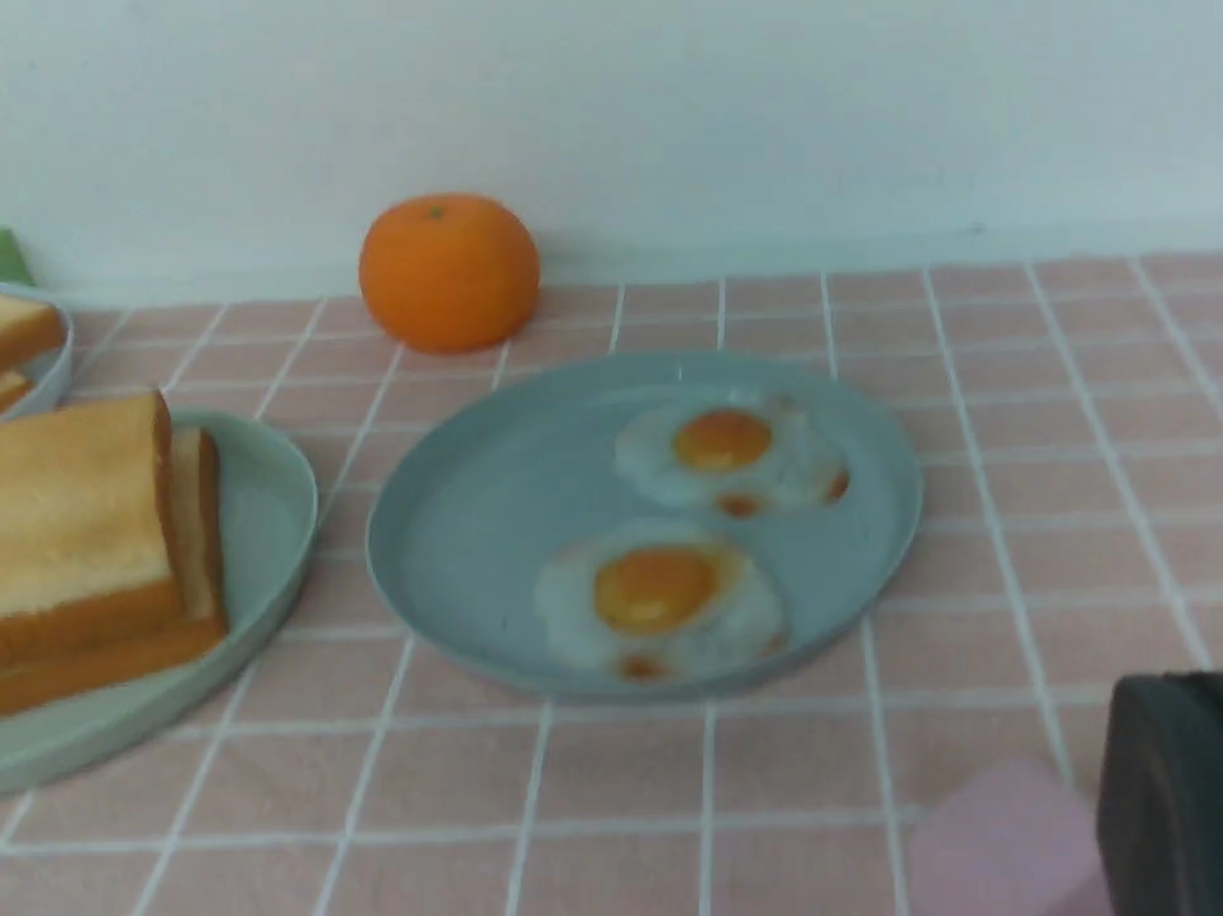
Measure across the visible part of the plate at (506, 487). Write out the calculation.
Real size ≈ 18.2 cm
Edges: (366, 533), (917, 522)
Size in pixels = √((917 − 366)² + (533 − 522)²) = 551 px
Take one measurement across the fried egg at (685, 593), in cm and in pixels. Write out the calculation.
Real size ≈ 7.2 cm
Edges: (543, 622), (767, 577)
Size in pixels = √((767 − 543)² + (622 − 577)²) = 228 px
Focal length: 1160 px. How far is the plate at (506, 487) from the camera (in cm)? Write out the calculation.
Distance from the camera = focal length × real size ÷ size in pixels = 1160 × 18.2 ÷ 551 = 38.3 cm
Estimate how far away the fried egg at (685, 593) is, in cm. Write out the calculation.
Distance from the camera = focal length × real size ÷ size in pixels = 1160 × 7.2 ÷ 228 = 36.6 cm
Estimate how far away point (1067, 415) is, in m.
0.443
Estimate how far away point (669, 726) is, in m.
0.330
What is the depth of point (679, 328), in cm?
51.8
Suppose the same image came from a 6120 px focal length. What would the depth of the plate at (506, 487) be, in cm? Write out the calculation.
Distance from the camera = focal length × real size ÷ size in pixels = 6120 × 18.2 ÷ 551 = 202.1 cm
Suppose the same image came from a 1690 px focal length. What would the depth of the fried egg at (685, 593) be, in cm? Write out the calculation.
Distance from the camera = focal length × real size ÷ size in pixels = 1690 × 7.2 ÷ 228 = 53.4 cm
